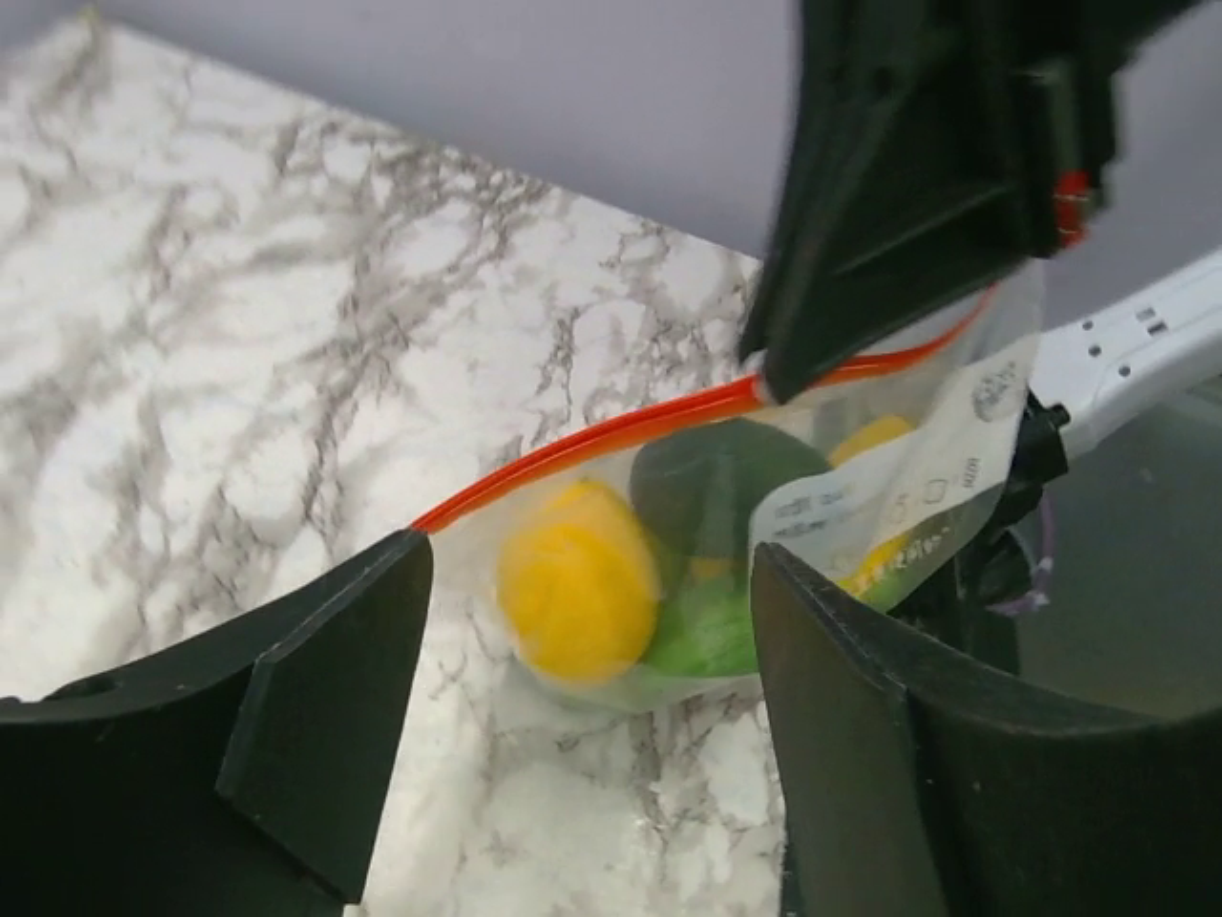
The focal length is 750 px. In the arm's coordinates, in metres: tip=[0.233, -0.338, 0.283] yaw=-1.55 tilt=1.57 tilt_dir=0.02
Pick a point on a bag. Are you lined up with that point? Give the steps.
Bag: pixel (608, 545)
Spot straight below the gripper: (481, 860)
Gap right in the image ≈ 0.027 m
Gap up in the image ≈ 0.077 m
Image right, in the arm's axes = (cos(yaw), sin(yaw)) = (cos(-1.55), sin(-1.55)) = (0.021, -1.000)
Image up, in the arm's axes = (-sin(yaw), cos(yaw)) = (1.000, 0.021)
Move = gap right × image right + gap up × image up = 0.027 × (0.021, -1.000) + 0.077 × (1.000, 0.021) = (0.078, -0.025) m
Goal = tip + move = (0.233, -0.338) + (0.078, -0.025) = (0.311, -0.363) m
Length of the move = √(0.078² + (-0.025)²) = 0.082 m
Lined up (within 0.02 m)? 0.082 ≥ 0.02, so no
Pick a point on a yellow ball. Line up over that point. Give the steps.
Yellow ball: pixel (579, 591)
Spot straight below the gripper: (481, 860)
Gap right in the image ≈ 0.018 m
Gap up in the image ≈ 0.062 m
Image right, in the arm's axes = (cos(yaw), sin(yaw)) = (cos(-1.55), sin(-1.55)) = (0.021, -1.000)
Image up, in the arm's axes = (-sin(yaw), cos(yaw)) = (1.000, 0.021)
Move = gap right × image right + gap up × image up = 0.018 × (0.021, -1.000) + 0.062 × (1.000, 0.021) = (0.062, -0.017) m
Goal = tip + move = (0.233, -0.338) + (0.062, -0.017) = (0.295, -0.355) m
Length of the move = √(0.062² + (-0.017)²) = 0.064 m
Already lined up (within 0.02 m)? 0.064 ≥ 0.02, so no
